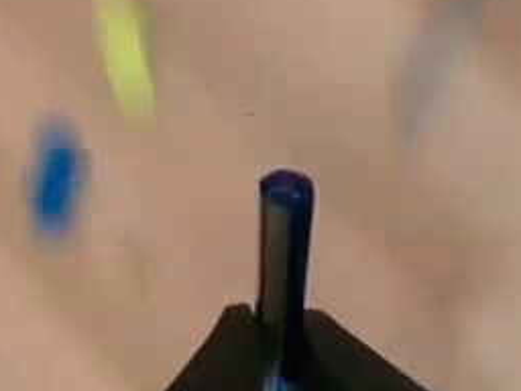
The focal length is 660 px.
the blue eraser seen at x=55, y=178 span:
6.0 centimeters
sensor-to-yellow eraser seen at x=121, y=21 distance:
33.0 centimeters
